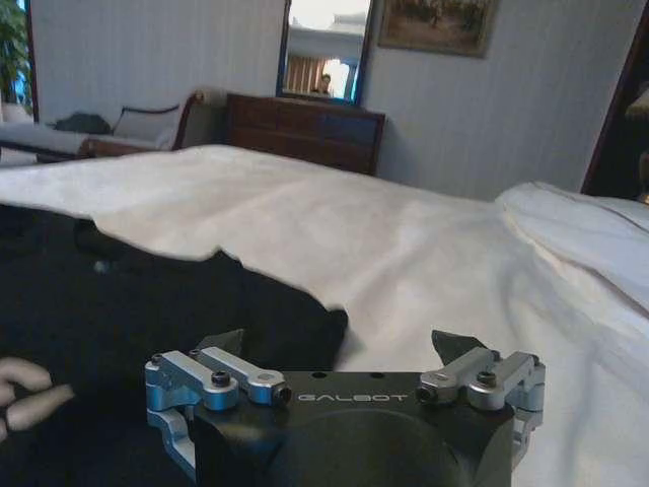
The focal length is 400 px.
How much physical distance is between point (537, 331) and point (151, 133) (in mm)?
3601

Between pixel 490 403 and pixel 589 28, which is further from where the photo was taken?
pixel 589 28

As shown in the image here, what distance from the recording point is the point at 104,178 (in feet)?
2.446

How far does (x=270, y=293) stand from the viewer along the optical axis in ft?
1.183

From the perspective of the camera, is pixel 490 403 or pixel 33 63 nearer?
pixel 490 403

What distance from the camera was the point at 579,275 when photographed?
2.032ft

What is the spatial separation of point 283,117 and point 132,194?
232.7cm

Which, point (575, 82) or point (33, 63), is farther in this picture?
point (33, 63)

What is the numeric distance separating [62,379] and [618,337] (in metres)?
0.516

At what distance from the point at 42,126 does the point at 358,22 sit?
259.1 cm

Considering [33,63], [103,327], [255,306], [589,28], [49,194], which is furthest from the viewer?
[33,63]

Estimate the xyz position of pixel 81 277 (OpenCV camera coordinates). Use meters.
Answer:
(-0.211, 0.027, 0.350)

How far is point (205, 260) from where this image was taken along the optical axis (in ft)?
1.318

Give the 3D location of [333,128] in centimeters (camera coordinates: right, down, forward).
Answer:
(9.5, -82.5, 275.8)

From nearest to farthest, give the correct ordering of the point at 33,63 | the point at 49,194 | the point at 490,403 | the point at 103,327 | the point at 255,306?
the point at 490,403 < the point at 103,327 < the point at 255,306 < the point at 49,194 < the point at 33,63

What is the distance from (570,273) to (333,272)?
43.1 centimetres

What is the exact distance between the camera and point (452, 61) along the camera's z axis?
114.89 inches

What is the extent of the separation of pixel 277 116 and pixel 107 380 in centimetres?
277.1

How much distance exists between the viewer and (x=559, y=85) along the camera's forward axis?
2818 mm

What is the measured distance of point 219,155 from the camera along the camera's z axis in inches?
48.10

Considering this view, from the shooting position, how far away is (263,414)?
0.375ft

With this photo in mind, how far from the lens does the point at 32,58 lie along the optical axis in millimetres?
3576

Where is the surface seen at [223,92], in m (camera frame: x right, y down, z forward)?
(-0.688, -1.108, 2.841)
